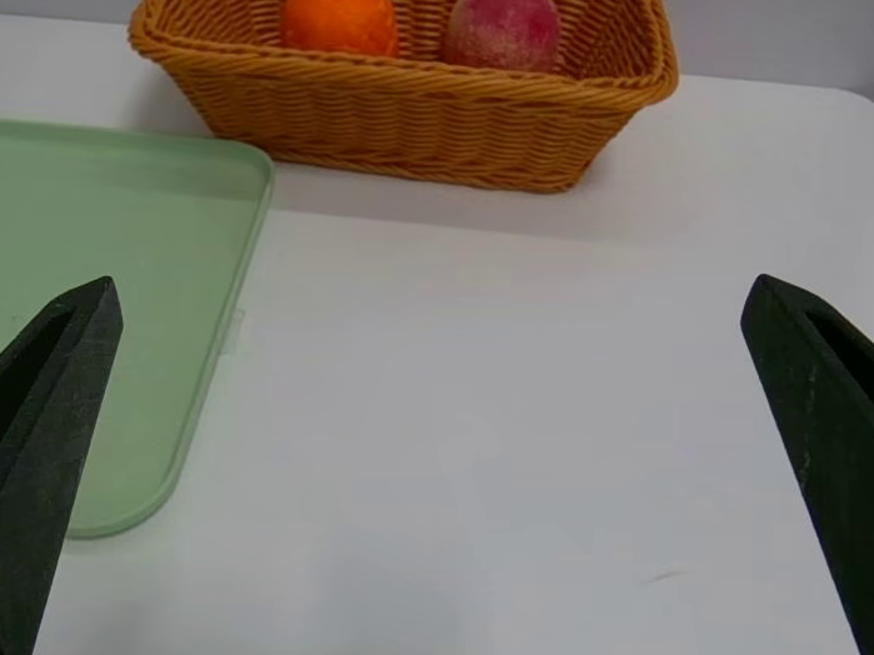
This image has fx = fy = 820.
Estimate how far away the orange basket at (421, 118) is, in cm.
43.1
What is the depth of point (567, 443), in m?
0.361
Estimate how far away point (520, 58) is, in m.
0.492
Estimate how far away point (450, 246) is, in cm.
45.4
